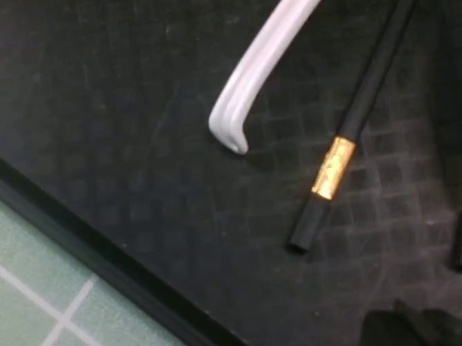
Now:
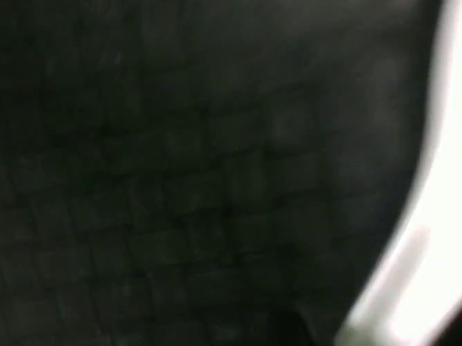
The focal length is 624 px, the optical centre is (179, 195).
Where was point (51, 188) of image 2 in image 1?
out of view
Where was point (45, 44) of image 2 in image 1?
out of view
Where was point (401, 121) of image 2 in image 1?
out of view
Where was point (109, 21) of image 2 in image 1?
out of view
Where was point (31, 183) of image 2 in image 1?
out of view
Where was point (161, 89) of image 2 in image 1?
out of view
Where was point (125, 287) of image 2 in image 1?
out of view
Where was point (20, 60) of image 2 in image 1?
out of view
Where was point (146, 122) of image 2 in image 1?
out of view
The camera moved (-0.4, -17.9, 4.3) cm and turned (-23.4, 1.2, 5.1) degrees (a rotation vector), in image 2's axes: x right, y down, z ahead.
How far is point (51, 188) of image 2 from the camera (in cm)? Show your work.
Match in image 1: out of view, so can't triangulate
Depth by eye ≈ 13.3 cm
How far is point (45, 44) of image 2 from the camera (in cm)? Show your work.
Match in image 1: out of view, so can't triangulate
Depth by eye ≈ 12.7 cm
